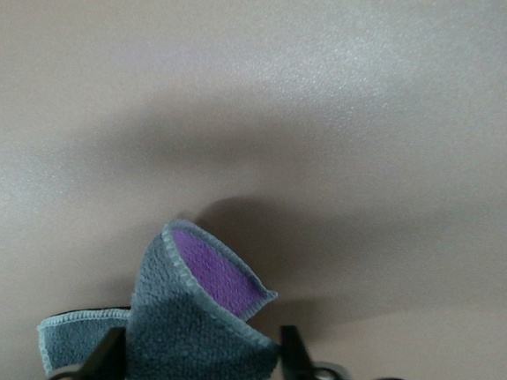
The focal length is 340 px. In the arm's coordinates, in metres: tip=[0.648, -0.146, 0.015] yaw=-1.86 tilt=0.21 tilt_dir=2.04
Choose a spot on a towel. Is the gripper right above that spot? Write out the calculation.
Towel: at (195, 322)
Where the gripper would land: (204, 337)
Gap right in the image ~ 0.004 m
Gap up in the image ~ 0.028 m
Image right, in the arm's axes = (cos(yaw), sin(yaw)) = (cos(-1.86), sin(-1.86)) = (-0.285, -0.958)
Image up, in the arm's axes = (-sin(yaw), cos(yaw)) = (0.958, -0.285)
Move = gap right * image right + gap up * image up = 0.004 * (-0.285, -0.958) + 0.028 * (0.958, -0.285) = (0.026, -0.012) m
Goal = tip + move = (0.648, -0.146) + (0.026, -0.012) = (0.674, -0.158) m
Length of the move = sqrt(0.026**2 + (-0.012)**2) = 0.029 m
Lined up (within 0.02 m)? 0.029 >= 0.02, so no
